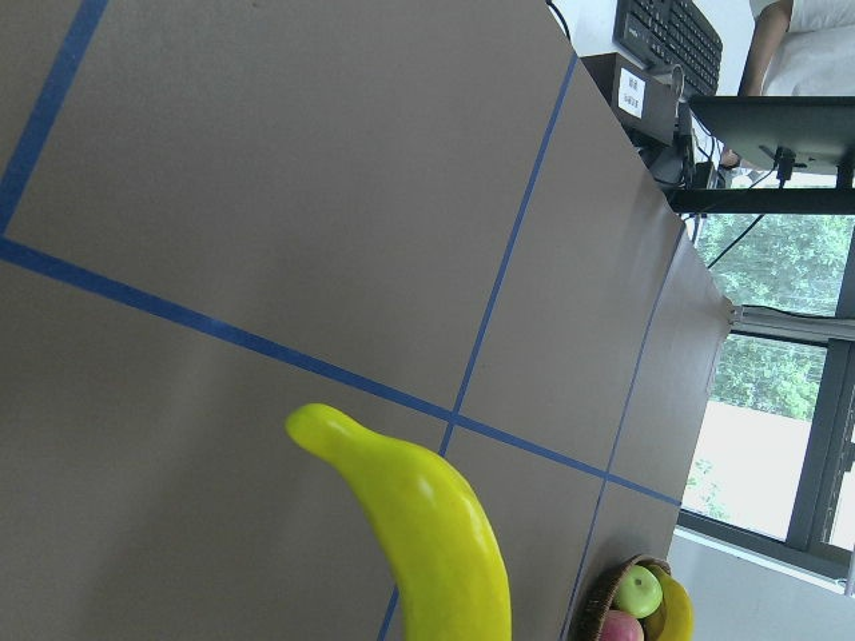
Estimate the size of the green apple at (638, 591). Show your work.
Actual size: about 6.4 cm
Endpoints: (620, 582), (661, 603)
Size in pixels = sqrt((661 - 620)^2 + (603 - 582)^2) = 46 px
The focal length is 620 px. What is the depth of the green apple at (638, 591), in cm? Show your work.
Distance = focal length * actual size / size in pixels = 620 * 6.4 / 46 = 86.3 cm
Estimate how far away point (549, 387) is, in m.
0.708
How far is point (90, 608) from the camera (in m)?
0.343
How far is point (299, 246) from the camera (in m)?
0.415
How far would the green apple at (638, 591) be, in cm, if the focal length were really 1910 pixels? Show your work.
Distance = focal length * actual size / size in pixels = 1910 * 6.4 / 46 = 265.7 cm
